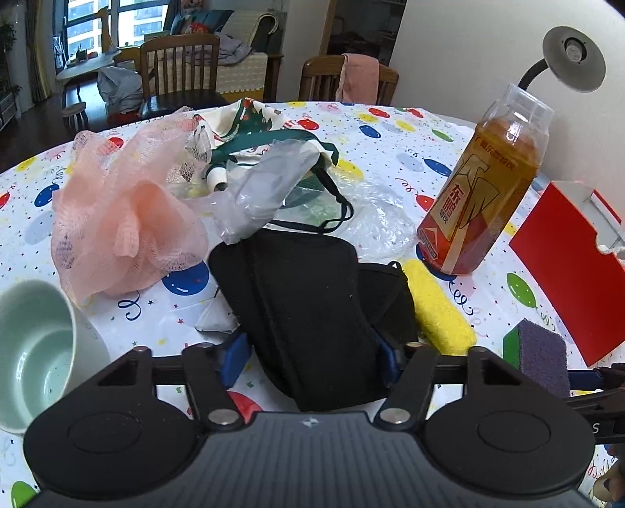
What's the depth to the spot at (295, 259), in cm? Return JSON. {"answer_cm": 14.4}
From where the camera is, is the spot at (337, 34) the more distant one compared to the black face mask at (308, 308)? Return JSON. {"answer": true}
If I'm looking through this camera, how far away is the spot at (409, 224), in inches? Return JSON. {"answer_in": 11.2}
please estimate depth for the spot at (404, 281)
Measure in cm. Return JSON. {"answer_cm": 16.9}
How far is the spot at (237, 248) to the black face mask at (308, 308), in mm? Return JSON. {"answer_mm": 53}
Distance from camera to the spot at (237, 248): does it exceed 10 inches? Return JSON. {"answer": false}
